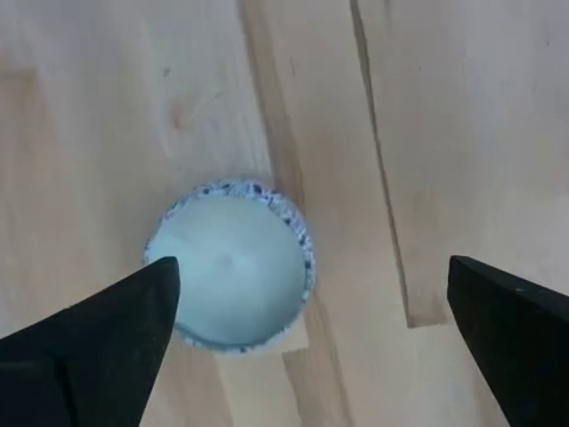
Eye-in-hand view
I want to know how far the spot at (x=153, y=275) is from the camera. 0.092 metres
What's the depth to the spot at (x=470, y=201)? 0.162 metres
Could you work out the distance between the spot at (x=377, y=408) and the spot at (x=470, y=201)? 0.104 metres
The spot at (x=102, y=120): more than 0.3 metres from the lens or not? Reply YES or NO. NO
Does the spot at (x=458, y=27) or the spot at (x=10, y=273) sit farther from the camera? The spot at (x=10, y=273)
